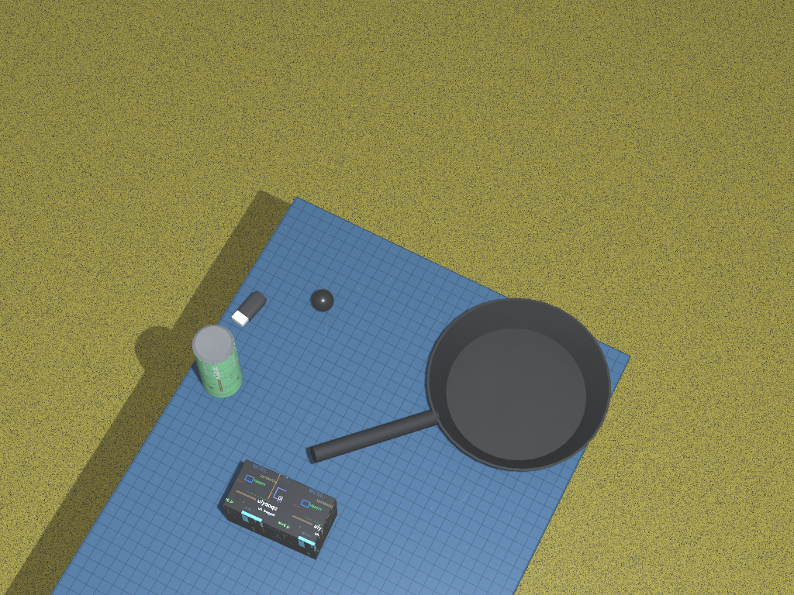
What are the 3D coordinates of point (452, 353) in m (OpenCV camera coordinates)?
(0.074, 0.075, 2.026)

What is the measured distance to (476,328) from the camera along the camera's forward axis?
6.684ft

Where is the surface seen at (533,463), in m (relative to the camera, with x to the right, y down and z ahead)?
(0.175, 0.214, 1.956)

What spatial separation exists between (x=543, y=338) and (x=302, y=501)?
0.407 m

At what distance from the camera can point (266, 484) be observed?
1.889 metres

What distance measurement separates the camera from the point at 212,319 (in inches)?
114.54

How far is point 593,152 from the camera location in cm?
307.0

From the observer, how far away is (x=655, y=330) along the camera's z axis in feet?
9.570

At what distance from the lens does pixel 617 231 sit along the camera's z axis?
3000mm

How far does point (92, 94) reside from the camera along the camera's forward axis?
3.103 metres

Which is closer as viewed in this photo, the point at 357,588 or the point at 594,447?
the point at 357,588

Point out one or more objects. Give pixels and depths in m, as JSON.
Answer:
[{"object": "can", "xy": [217, 360], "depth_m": 1.890}, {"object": "box", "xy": [281, 509], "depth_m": 1.877}]

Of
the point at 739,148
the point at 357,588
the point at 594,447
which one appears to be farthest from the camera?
the point at 739,148

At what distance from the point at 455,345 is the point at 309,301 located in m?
0.209

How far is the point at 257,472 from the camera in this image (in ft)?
6.218

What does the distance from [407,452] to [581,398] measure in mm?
242

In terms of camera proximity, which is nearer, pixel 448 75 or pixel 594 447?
pixel 594 447

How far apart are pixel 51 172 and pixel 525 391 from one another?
4.521ft
